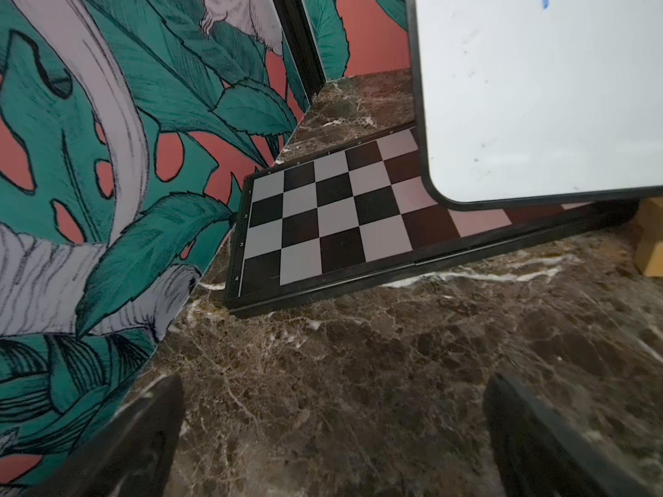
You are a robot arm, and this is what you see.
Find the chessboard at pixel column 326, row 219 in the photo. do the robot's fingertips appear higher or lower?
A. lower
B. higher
A
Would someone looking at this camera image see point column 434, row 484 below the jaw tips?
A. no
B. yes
B
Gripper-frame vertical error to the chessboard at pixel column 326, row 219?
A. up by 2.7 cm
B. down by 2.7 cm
B
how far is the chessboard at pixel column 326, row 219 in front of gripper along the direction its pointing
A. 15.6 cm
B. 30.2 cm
A
